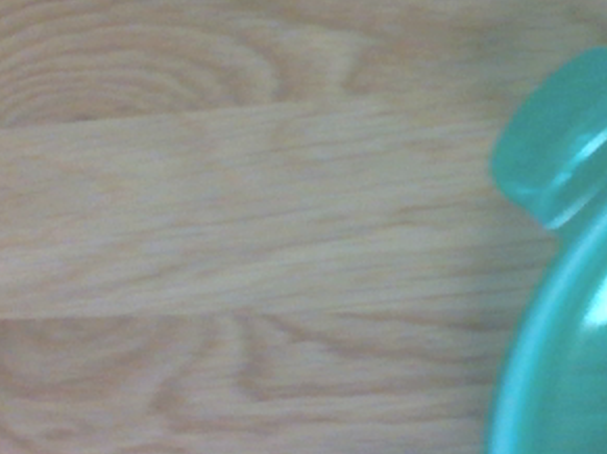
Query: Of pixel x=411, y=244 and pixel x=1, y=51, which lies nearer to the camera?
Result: Pixel x=411, y=244.
